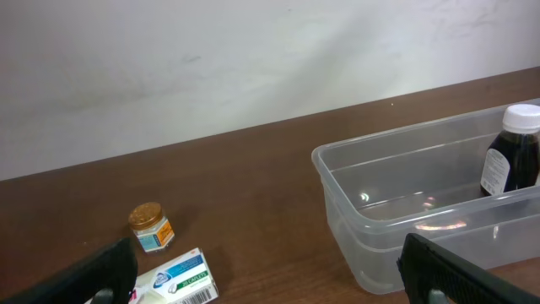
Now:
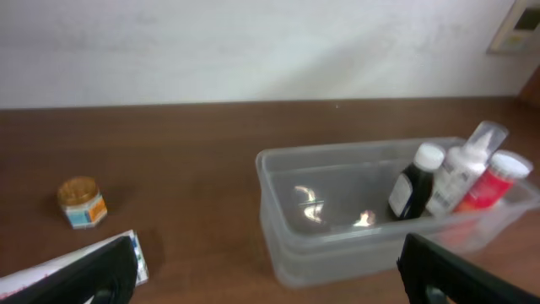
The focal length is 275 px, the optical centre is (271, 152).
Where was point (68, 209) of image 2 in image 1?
[139, 233]
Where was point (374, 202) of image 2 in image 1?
[462, 189]
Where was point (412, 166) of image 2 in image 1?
[503, 134]
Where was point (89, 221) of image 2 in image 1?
[159, 245]
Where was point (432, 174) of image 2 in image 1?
[533, 137]
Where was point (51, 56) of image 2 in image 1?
[120, 108]
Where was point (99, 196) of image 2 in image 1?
[164, 219]
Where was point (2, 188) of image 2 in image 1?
[88, 225]
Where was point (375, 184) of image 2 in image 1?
[459, 168]
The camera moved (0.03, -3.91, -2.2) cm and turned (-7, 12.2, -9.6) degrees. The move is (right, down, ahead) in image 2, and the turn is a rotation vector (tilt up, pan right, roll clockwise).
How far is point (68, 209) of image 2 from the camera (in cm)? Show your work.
Same point in image 1: (139, 233)
Lens distortion: small
Without the rotation = (139, 233) rotated by (7, -12.2, 9.6) degrees = (51, 176)
Shift in y = 176 - 209 = -33 px
Pixels from centre = 176 - 152 = 24 px
Depth = (focal length * move down - pixels from centre * move ahead) / shift = (275 * (-3.91) - 24 * (-2.2)) / (-33) = (-1075.25 - (-52.8)) / (-33) = -1022.45 / (-33) = 31.0 cm
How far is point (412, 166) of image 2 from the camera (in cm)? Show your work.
Same point in image 1: (503, 134)
Lens distortion: small
Without the rotation = (503, 134) rotated by (7, -12.2, 9.6) degrees = (421, 134)
Shift in y = 134 - 166 = -32 px
Pixels from centre = 134 - 152 = -18 px
Depth = (focal length * move down - pixels from centre * move ahead) / shift = (275 * (-3.91) - (-18) * (-2.2)) / (-32) = (-1075.25 - 39.6) / (-32) = -1114.85 / (-32) = 34.8 cm
